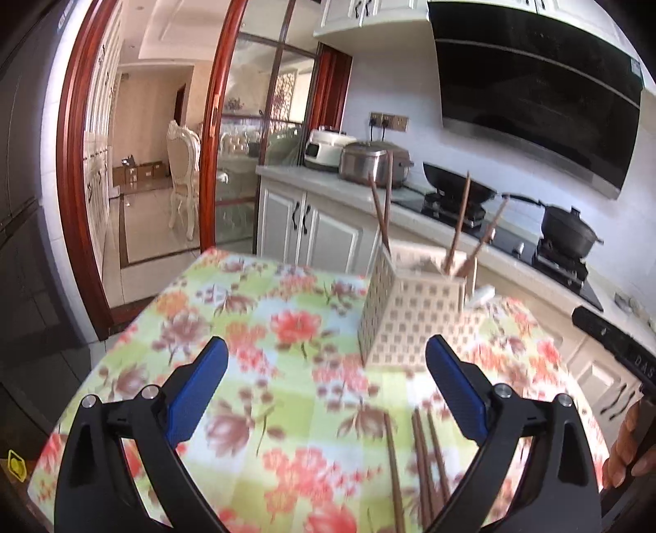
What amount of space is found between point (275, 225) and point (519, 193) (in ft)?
3.959

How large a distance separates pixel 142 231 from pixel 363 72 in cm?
253.0

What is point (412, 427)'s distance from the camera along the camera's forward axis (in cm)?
23.8

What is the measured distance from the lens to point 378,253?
30.5 cm

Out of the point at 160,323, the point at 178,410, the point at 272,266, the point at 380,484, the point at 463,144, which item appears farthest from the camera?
the point at 463,144

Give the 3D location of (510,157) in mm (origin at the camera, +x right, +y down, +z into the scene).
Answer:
(844, -515, 852)

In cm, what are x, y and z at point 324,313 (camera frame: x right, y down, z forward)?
(-0.4, 7.1, 40.4)

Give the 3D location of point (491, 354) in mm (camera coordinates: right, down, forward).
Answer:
(289, 149, 358)

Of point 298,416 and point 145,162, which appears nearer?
point 298,416

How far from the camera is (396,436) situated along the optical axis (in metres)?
0.226

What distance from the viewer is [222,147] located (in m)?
1.176

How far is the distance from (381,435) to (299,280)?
0.316 m

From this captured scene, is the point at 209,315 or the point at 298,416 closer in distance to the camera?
the point at 298,416

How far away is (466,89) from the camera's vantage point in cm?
74.0

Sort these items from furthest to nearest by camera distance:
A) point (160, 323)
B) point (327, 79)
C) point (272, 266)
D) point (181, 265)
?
point (181, 265) > point (327, 79) > point (272, 266) > point (160, 323)

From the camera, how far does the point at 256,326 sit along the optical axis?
351 millimetres

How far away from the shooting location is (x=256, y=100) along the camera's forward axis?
1169 millimetres

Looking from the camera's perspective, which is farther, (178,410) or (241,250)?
(241,250)

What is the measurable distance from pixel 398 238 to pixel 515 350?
0.496m

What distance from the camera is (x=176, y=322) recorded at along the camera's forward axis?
32.1cm

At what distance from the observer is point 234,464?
0.174 m

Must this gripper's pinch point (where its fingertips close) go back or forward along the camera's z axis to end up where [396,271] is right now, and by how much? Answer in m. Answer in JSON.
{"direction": "forward", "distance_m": 0.112}

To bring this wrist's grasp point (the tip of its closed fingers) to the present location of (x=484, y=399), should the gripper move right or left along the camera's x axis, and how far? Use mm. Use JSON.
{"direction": "right", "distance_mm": 53}

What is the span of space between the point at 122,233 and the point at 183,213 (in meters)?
0.795

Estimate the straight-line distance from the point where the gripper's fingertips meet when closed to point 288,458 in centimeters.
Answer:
16.4

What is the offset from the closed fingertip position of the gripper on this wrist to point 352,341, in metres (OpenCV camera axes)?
(0.037, 0.069, 0.227)

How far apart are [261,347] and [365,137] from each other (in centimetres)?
143.8
